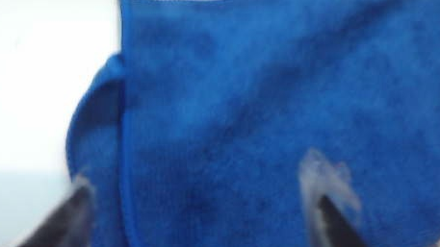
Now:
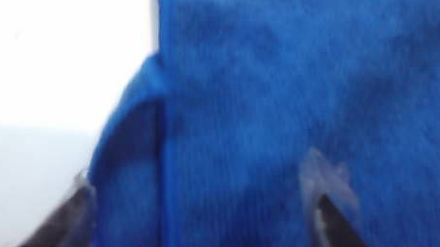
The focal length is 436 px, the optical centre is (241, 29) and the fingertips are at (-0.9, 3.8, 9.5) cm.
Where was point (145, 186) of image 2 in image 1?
[109, 141]
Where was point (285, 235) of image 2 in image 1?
[208, 170]
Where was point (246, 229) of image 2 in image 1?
[179, 164]
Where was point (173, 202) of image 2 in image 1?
[128, 149]
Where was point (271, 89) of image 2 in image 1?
[206, 76]
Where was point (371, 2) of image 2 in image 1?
[286, 14]
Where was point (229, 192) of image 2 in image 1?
[168, 142]
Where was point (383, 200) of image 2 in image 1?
[286, 151]
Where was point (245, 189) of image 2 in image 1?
[178, 139]
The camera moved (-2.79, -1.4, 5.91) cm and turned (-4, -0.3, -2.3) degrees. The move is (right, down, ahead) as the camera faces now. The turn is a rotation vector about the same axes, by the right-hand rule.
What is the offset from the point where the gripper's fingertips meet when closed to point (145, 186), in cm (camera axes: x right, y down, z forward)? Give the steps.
Match in image 1: (109, 141)
Lens distortion: small
With the camera's turn undone = (109, 141) rotated by (4, 0.3, 2.3) degrees = (110, 104)
Parallax in y = 104 − 186 = -82 px
Pixels from centre = 104 − 29 = 75 px
Depth = (focal length × move down − pixels from centre × move ahead) ÷ parallax = (436 × (-1.4) − 75 × 5.91) ÷ (-82) = (-610.4 − 443.25) ÷ (-82) = -1053.65 ÷ (-82) = 12.8 cm
Right of the camera = (x − centre x) × depth ÷ focal length = (145 − 241) × 12.8 ÷ 436 = -2.8 cm
Down from the camera = (y − centre y) × depth ÷ focal length = (186 − 29) × 12.8 ÷ 436 = 4.6 cm
From the fingertips = (right, down, depth) − fingertips = (-2.8, 4.6, 12.8) − (-0.9, 3.8, 9.5) = (-1.9, 0.8, 3.3) cm
Between the fingers? no
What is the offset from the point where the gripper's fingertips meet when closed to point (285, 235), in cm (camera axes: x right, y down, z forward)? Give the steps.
Match in image 1: (208, 170)
Lens distortion: small
With the camera's turn undone = (208, 170) rotated by (4, 0.3, 2.3) degrees = (206, 136)
Parallax in y = 136 − 235 = -99 px
Pixels from centre = 136 − 29 = 107 px
Depth = (focal length × move down − pixels from centre × move ahead) ÷ parallax = (436 × (-1.4) − 107 × 5.91) ÷ (-99) = (-610.4 − 632.37) ÷ (-99) = -1242.77 ÷ (-99) = 12.6 cm
Right of the camera = (x − centre x) × depth ÷ focal length = (285 − 241) × 12.6 ÷ 436 = 1.3 cm
Down from the camera = (y − centre y) × depth ÷ focal length = (235 − 29) × 12.6 ÷ 436 = 6.0 cm
From the fingertips = (right, down, depth) − fingertips = (1.3, 6.0, 12.6) − (-0.9, 3.8, 9.5) = (2.2, 2.2, 3.1) cm
Between the fingers? no
